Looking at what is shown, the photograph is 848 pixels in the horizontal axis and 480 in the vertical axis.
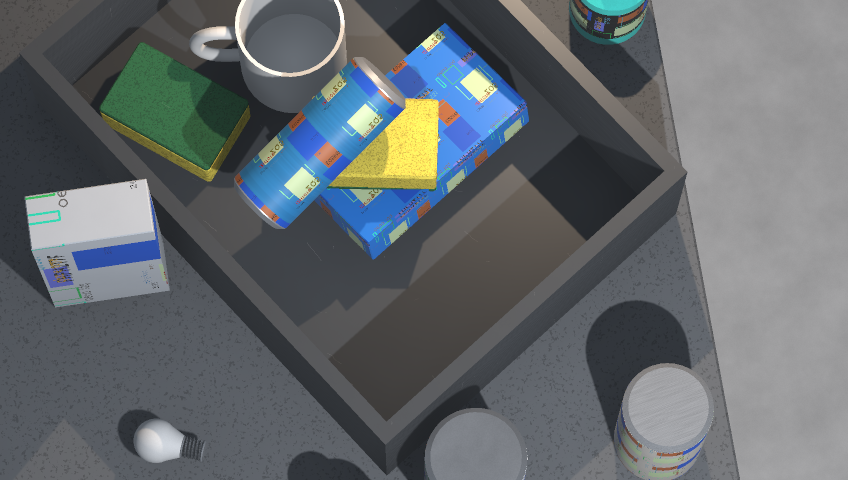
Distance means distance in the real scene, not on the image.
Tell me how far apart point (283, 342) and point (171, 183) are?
0.634 ft

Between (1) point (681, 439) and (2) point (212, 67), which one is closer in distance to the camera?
(1) point (681, 439)

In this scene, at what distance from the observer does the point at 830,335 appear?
11.786 ft

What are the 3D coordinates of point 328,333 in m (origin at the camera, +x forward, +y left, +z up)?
(2.740, 0.072, -0.071)

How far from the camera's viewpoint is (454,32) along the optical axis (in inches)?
108.59

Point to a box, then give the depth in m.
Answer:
(97, 242), 2.583 m

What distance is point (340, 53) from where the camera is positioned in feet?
8.917

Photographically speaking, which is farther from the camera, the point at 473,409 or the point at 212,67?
the point at 212,67

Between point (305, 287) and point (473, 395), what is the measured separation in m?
0.153

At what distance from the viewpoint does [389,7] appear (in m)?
2.804

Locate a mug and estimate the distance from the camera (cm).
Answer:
(282,48), 279.2 cm

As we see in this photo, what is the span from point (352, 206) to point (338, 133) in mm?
102

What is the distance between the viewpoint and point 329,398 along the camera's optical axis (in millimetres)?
2663

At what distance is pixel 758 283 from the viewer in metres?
3.605

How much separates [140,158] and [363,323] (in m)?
0.215

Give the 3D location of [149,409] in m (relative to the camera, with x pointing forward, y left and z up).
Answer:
(2.728, 0.207, -0.128)

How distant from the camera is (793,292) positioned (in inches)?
141.85

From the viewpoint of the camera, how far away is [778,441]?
140.38 inches
